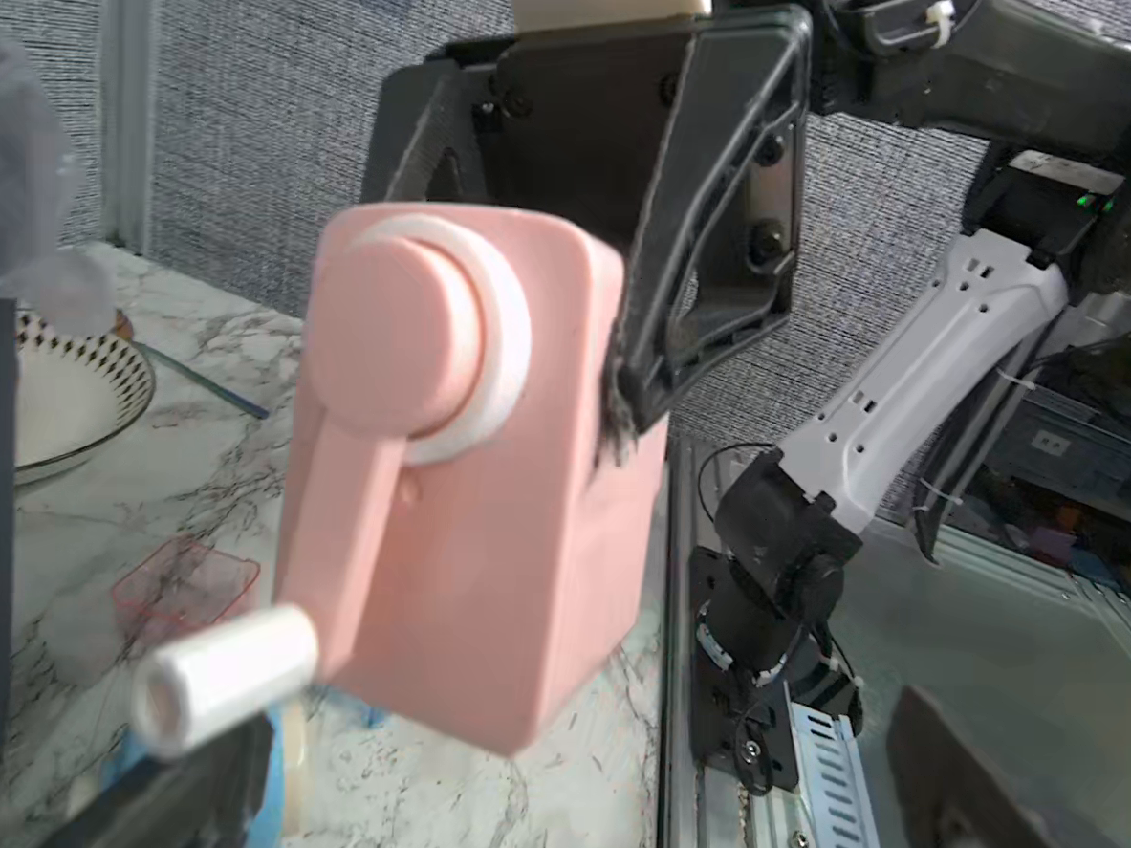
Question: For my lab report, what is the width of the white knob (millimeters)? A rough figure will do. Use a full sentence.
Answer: The span of the white knob from edge to edge is 12 millimeters.

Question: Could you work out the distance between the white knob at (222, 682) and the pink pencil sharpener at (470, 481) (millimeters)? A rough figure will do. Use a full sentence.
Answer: In the real scene, the white knob and the pink pencil sharpener are separated by 37 millimeters, point to point.

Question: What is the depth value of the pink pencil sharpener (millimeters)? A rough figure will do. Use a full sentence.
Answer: From where the picture was taken, the pink pencil sharpener is about 94 millimeters away.

